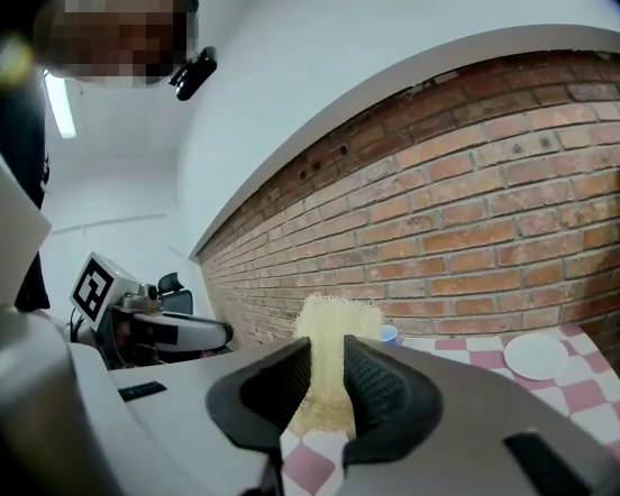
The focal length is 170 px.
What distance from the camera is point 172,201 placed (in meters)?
1.90

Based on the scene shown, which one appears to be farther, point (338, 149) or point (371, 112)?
point (338, 149)

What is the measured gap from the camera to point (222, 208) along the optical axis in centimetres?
91.0

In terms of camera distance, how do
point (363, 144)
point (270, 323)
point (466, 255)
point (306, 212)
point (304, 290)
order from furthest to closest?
point (270, 323)
point (304, 290)
point (306, 212)
point (363, 144)
point (466, 255)

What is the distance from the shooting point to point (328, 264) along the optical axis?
0.63m

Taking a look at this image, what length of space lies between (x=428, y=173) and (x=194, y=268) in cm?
269.5

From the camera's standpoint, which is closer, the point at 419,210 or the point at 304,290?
the point at 419,210

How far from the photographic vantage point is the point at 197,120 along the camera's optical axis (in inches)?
43.35

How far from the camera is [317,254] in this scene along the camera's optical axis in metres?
0.67

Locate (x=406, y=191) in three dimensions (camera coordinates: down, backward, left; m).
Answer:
(-0.159, -0.410, -0.261)

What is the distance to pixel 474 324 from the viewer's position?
308mm

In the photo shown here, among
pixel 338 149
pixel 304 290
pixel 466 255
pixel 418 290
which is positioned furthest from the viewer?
pixel 304 290

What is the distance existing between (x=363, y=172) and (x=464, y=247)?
1.181 feet

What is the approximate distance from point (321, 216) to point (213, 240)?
138.0cm

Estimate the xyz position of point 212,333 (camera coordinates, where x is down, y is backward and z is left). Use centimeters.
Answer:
(9.1, -15.9, 10.6)

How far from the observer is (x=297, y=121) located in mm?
450

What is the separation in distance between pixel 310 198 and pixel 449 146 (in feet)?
1.61

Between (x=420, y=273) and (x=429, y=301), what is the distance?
8.7 cm

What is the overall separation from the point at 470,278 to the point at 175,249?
277.8 centimetres

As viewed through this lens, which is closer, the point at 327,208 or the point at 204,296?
the point at 327,208

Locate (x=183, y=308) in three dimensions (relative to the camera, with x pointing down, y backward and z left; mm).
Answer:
(552, -1370, 1204)

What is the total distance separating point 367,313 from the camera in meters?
0.12

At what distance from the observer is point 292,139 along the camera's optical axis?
1.621 ft
